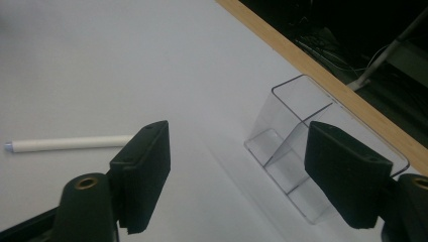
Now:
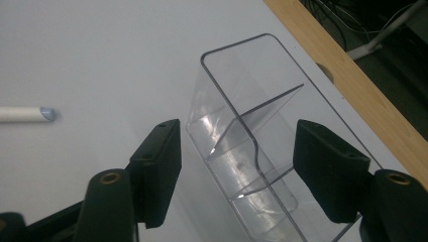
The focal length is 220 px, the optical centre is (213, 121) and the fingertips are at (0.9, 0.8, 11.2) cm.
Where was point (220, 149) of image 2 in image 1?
[275, 157]
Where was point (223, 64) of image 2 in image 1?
[285, 92]
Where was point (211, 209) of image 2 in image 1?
[275, 202]
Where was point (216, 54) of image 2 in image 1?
[280, 87]
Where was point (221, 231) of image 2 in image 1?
[286, 217]
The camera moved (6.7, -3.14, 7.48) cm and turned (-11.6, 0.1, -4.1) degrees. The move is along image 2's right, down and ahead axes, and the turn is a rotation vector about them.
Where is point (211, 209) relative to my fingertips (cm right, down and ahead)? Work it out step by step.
Same point in image 1: (275, 202)
Lens distortion: small
Corrected for the turn = (275, 202) rotated by (11.6, -0.1, 4.1) degrees = (267, 158)
Shift in x = 267 - 211 = 56 px
Pixels from centre = 267 - 213 = 54 px
Depth = (focal length * move right - pixels from centre * move ahead) / shift = (220 * 6.7 - 54 * 7.48) / 56 = (1474 - 403.92) / 56 = 1070.08 / 56 = 19.1 cm
Right of the camera = (x - centre x) * depth / focal length = (211 - 213) * 19.1 / 220 = -0.2 cm
Down from the camera = (y - centre y) * depth / focal length = (209 - 121) * 19.1 / 220 = 7.6 cm
From the fingertips = (right, down, depth) - fingertips = (-0.2, 7.6, 19.1) - (0.9, 0.8, 11.2) = (-1.1, 6.8, 7.9) cm
Would the fingertips close on that exact spot? no
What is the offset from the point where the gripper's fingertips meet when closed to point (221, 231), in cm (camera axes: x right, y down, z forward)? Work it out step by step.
Same point in image 1: (286, 217)
Lens distortion: small
Corrected for the turn = (286, 217) rotated by (11.6, -0.1, 4.1) degrees = (276, 172)
Shift in y = 172 - 231 = -59 px
Pixels from centre = 172 - 121 = 51 px
Depth = (focal length * move down - pixels from centre * move ahead) / shift = (220 * (-3.14) - 51 * 7.48) / (-59) = (-690.8 - 381.48) / (-59) = -1072.28 / (-59) = 18.2 cm
Right of the camera = (x - centre x) * depth / focal length = (221 - 213) * 18.2 / 220 = 0.7 cm
Down from the camera = (y - centre y) * depth / focal length = (231 - 121) * 18.2 / 220 = 9.1 cm
From the fingertips = (right, down, depth) - fingertips = (0.7, 9.1, 18.2) - (0.9, 0.8, 11.2) = (-0.2, 8.3, 7.0) cm
Would the fingertips close on that exact spot? no
